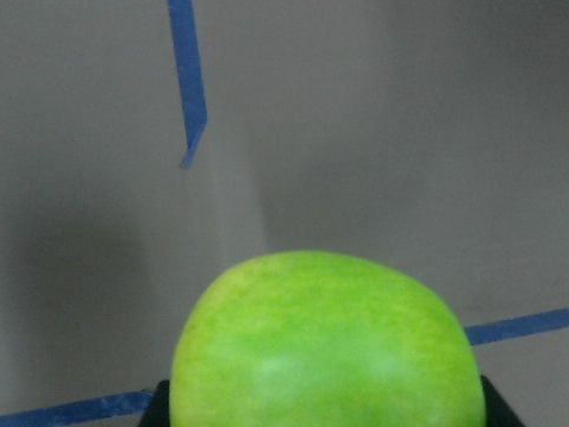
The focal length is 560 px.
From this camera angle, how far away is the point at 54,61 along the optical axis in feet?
0.675

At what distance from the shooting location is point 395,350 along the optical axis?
0.141m

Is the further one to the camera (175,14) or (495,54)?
(495,54)

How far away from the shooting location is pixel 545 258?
0.251m

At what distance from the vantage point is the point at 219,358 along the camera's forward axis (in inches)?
5.65

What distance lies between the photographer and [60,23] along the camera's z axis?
0.204 m

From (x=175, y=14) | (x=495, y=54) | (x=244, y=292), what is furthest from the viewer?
(x=495, y=54)

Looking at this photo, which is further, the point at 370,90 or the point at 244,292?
the point at 370,90

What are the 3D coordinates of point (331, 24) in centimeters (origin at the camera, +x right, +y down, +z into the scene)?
(1.9, -7.5, 21.8)

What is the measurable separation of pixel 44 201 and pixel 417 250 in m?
0.153

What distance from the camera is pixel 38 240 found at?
218mm

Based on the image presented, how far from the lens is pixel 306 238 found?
0.760 feet

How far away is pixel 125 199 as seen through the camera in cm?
21.9

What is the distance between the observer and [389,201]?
0.235 m

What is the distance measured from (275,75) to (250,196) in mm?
49

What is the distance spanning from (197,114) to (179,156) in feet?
0.058

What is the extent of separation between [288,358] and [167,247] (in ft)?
0.331

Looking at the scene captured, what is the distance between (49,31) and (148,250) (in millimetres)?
91

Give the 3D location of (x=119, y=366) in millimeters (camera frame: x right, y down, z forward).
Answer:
(-68, 63, 231)

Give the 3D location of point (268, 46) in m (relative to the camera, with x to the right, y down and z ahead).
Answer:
(-0.006, -0.065, 0.216)

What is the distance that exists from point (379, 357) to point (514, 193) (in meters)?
0.137

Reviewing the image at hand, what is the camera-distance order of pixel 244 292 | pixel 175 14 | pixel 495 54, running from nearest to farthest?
pixel 244 292 → pixel 175 14 → pixel 495 54

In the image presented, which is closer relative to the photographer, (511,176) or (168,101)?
(168,101)
